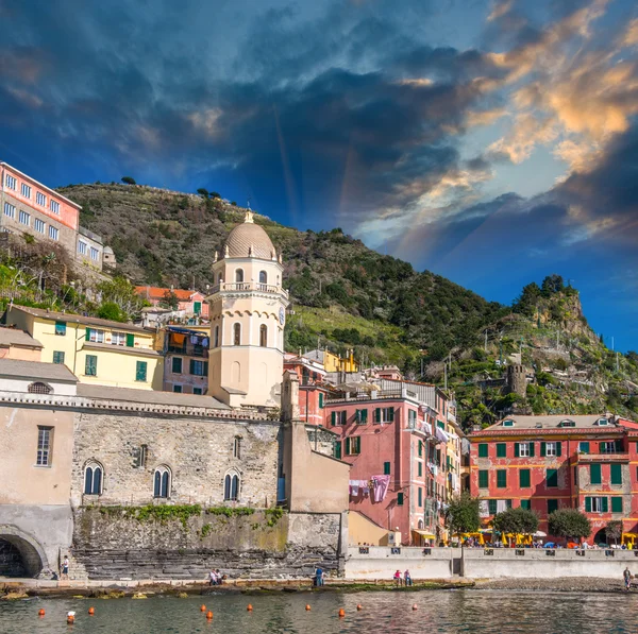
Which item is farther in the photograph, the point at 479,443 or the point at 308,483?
the point at 479,443

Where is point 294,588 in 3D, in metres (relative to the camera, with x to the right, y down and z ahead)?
(-1.48, 16.09, 55.59)

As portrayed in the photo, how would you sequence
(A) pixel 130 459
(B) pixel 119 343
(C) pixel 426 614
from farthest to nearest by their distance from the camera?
(B) pixel 119 343 → (A) pixel 130 459 → (C) pixel 426 614

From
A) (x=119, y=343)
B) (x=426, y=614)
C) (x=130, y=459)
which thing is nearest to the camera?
(x=426, y=614)

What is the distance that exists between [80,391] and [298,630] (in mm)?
22435

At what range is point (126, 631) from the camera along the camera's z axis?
40.3 m

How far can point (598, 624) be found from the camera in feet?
151

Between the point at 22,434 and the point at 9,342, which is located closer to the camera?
the point at 22,434

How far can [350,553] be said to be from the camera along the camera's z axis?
59188 mm

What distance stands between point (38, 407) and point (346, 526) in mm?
20338

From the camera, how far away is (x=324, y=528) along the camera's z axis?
2340 inches

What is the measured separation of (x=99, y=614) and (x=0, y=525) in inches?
384

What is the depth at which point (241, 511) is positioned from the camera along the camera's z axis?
58.3 m

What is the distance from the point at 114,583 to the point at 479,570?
2325cm

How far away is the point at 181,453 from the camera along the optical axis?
58156 mm

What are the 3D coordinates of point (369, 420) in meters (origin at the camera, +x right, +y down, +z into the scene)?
(3.73, 7.61, 69.38)

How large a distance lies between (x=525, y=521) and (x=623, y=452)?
1053cm

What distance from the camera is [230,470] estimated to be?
59.7 meters

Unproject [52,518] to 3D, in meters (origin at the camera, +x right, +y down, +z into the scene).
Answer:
(-14.91, 11.31, 52.66)

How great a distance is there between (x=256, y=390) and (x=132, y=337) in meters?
12.6

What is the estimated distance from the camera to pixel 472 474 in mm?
79062

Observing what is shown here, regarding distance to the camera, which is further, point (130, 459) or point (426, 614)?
point (130, 459)

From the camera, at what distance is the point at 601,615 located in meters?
49.3
